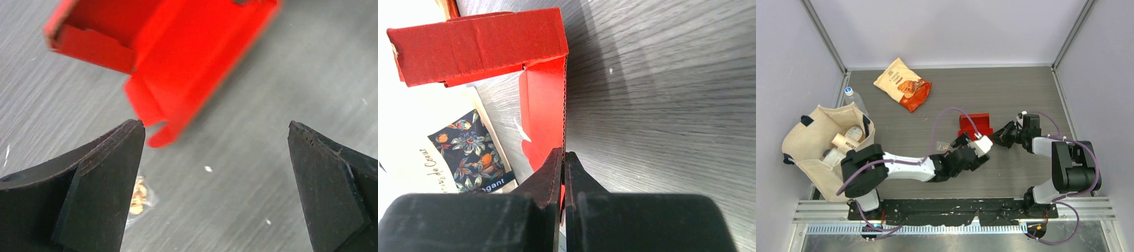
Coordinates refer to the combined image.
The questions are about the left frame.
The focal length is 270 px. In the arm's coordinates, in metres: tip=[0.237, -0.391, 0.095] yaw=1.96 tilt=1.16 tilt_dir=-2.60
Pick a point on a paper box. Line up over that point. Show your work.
Paper box: at (173, 17)
Going straight down, the gripper lands at: (248, 140)
Error right in the image: about -0.062 m
Error up in the image: about 0.111 m
Image right, in the arm's axes = (cos(yaw), sin(yaw)) = (cos(1.96), sin(1.96)) = (-0.379, 0.925)
Image up, in the arm's axes = (-sin(yaw), cos(yaw)) = (-0.925, -0.379)
Move = error right * image right + error up * image up = -0.062 * (-0.379, 0.925) + 0.111 * (-0.925, -0.379) = (-0.079, -0.099) m
Goal = tip + move = (0.237, -0.391) + (-0.079, -0.099) = (0.158, -0.490) m
Length of the move = sqrt((-0.079)^2 + (-0.099)^2) = 0.127 m
Lined up to begin with (within 0.02 m)? 0.127 >= 0.02, so no
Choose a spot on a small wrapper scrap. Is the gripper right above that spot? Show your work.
Small wrapper scrap: at (140, 195)
Going straight down, the gripper lands at: (248, 140)
Error right in the image: about -0.099 m
Error up in the image: about -0.046 m
Image right, in the arm's axes = (cos(yaw), sin(yaw)) = (cos(1.96), sin(1.96)) = (-0.379, 0.925)
Image up, in the arm's axes = (-sin(yaw), cos(yaw)) = (-0.925, -0.379)
Move = error right * image right + error up * image up = -0.099 * (-0.379, 0.925) + (-0.046) * (-0.925, -0.379) = (0.080, -0.074) m
Goal = tip + move = (0.237, -0.391) + (0.080, -0.074) = (0.317, -0.465) m
Length of the move = sqrt(0.080^2 + (-0.074)^2) = 0.109 m
Lined up (within 0.02 m)? 0.109 >= 0.02, so no
